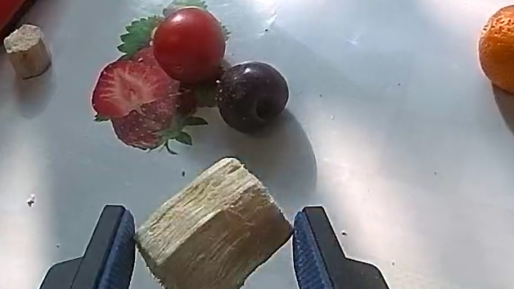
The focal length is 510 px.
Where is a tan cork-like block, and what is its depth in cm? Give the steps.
Location: (212, 249)
Edge pixels: (159, 282), (270, 193)
Apparent span = √((270 − 159)² + (282 − 193)²) = 142 px
True span ≈ 3.4 cm
Distance from the camera = focal length × true span ÷ apparent span = 510 × 3.4 ÷ 142 = 12.2 cm
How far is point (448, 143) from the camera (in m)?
0.17
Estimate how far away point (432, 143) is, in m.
0.17
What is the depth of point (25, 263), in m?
0.19
